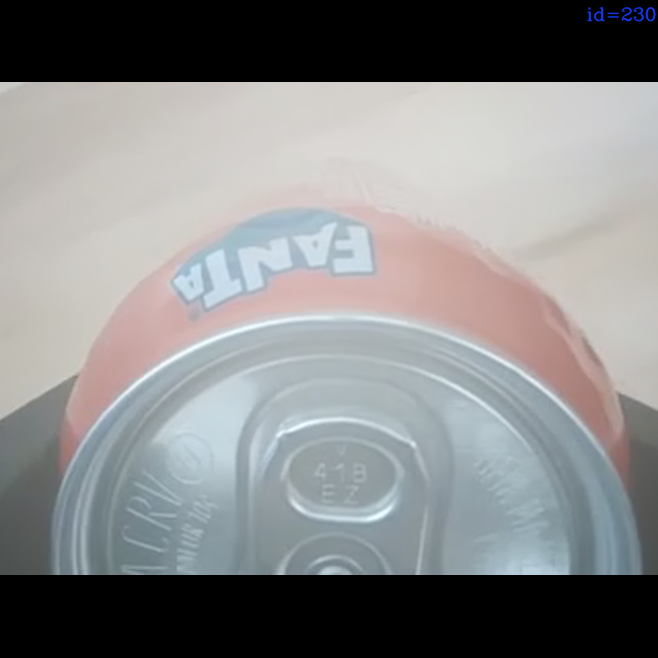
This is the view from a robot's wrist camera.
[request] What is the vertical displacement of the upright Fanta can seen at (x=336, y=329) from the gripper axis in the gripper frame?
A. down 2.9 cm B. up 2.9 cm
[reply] B
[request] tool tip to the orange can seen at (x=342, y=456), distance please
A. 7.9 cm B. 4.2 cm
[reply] B
